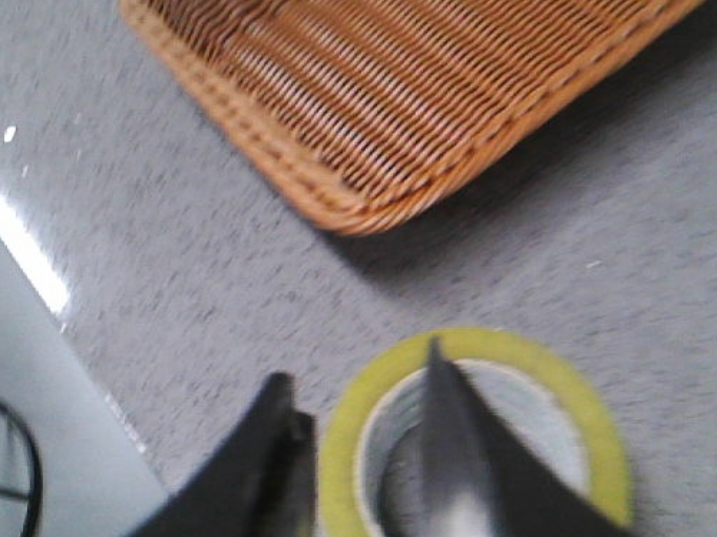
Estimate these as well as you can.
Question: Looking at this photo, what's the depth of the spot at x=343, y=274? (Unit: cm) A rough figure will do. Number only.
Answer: 36

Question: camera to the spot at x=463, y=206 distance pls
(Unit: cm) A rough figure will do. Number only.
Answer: 37

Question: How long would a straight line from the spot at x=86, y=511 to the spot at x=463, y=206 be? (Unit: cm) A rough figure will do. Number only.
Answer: 106

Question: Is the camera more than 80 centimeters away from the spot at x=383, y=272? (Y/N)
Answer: N

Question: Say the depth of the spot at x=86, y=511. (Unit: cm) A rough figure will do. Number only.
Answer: 120

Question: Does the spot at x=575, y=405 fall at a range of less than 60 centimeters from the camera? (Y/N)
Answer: Y

